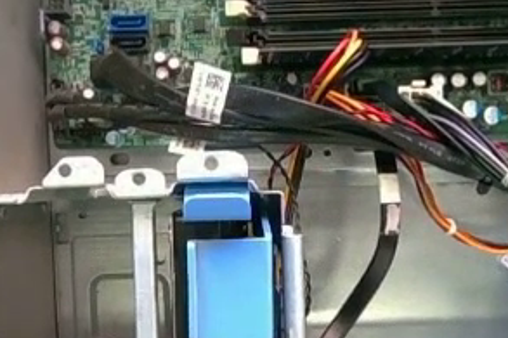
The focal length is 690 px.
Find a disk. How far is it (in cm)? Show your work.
Position in the image: (229, 290)
Edge pixels: (188, 291), (273, 291)
Apparent span = 273 - 188 = 85 px
True span: about 2.1 cm
Depth = focal length * true span / apparent span = 690 * 2.1 / 85 = 17.0 cm
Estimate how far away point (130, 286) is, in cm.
32.8
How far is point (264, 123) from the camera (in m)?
0.240
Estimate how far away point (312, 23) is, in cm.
29.9
